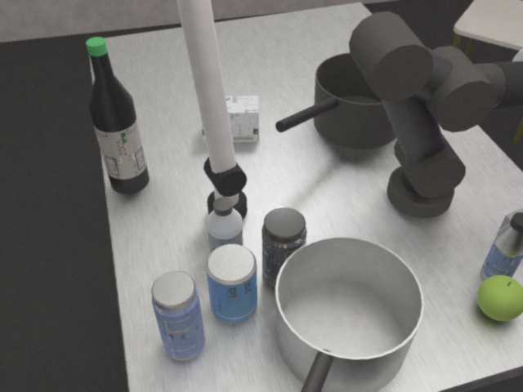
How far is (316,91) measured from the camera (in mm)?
1104

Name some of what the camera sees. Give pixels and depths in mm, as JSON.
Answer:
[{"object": "pot", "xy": [342, 114], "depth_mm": 1064}, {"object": "jar", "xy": [178, 315], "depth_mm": 687}]

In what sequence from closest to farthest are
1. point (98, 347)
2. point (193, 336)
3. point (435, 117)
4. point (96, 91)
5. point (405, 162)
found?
point (193, 336), point (435, 117), point (96, 91), point (405, 162), point (98, 347)

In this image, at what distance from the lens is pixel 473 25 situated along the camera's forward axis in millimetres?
2265

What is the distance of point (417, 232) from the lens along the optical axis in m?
0.949

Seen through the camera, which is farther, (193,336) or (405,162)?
(405,162)

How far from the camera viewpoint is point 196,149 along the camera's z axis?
1115mm

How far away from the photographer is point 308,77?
1308 mm

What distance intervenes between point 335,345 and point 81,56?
105.11 inches

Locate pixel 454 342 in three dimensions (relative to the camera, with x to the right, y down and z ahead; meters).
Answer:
(0.289, 0.220, 0.794)

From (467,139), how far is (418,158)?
0.300 metres

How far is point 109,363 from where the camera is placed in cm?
166.8

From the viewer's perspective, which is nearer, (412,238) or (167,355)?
(167,355)

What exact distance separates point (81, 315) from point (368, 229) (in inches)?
47.56

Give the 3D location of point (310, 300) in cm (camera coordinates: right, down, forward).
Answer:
(7.7, 16.6, 84.4)

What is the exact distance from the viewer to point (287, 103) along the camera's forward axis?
1.233m

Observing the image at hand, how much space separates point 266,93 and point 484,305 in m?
0.696

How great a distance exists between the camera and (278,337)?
2.519 feet
